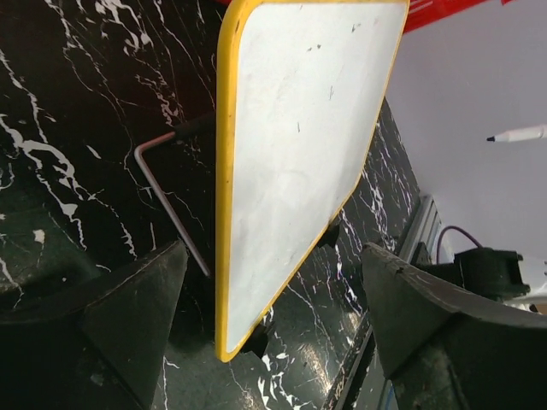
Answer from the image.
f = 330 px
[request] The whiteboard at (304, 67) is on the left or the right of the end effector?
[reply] Right.
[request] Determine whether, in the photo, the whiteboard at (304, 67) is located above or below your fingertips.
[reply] Above.
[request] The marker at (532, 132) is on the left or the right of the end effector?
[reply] Right.
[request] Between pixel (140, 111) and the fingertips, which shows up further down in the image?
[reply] The fingertips.
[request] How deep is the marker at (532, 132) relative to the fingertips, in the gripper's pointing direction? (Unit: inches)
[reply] About 4 in.
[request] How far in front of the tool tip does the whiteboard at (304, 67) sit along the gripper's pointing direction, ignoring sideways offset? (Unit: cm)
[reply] About 7 cm.
